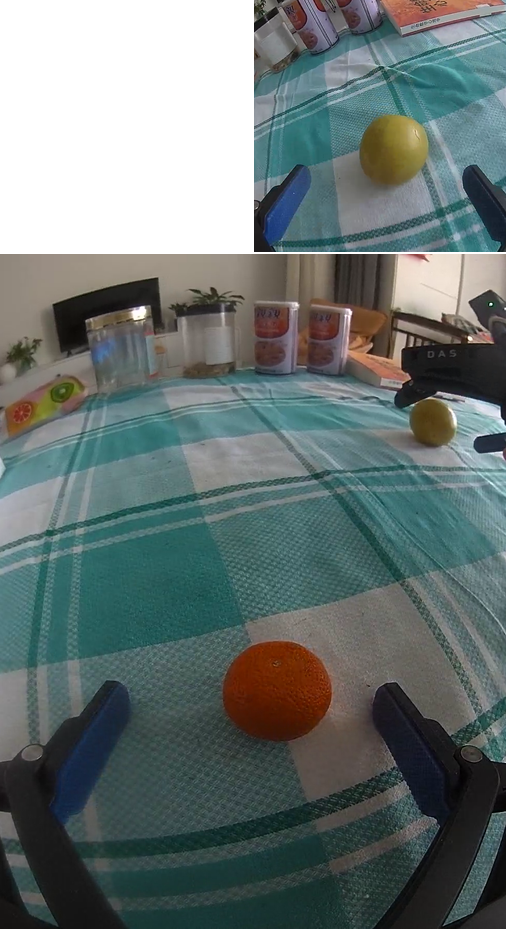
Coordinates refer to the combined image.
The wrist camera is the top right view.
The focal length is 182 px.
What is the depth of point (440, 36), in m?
0.233
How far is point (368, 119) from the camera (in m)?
0.183
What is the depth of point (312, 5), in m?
0.234
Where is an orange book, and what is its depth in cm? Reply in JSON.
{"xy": [442, 3], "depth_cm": 24.9}
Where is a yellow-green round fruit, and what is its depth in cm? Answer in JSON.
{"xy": [393, 149], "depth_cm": 11.1}
